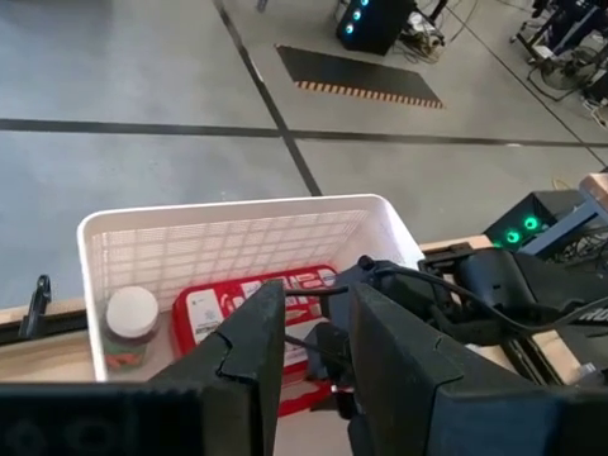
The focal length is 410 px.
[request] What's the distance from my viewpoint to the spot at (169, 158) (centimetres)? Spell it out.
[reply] one hundred ninety centimetres
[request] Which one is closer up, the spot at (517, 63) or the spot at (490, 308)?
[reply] the spot at (490, 308)
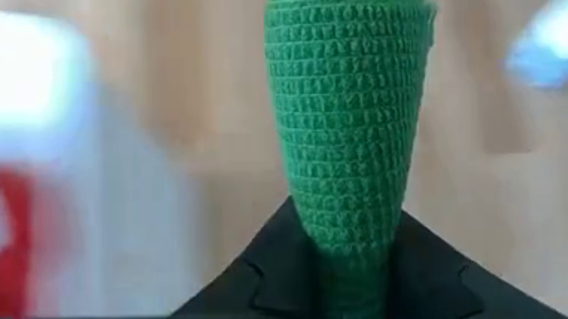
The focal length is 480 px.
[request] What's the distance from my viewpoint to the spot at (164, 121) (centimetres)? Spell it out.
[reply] thirty-eight centimetres
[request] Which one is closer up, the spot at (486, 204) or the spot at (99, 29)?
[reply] the spot at (486, 204)
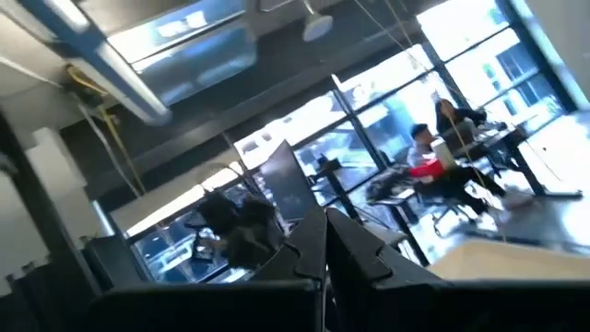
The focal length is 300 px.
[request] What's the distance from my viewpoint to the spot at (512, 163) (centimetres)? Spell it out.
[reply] three hundred eleven centimetres
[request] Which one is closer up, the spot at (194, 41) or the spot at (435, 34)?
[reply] the spot at (194, 41)
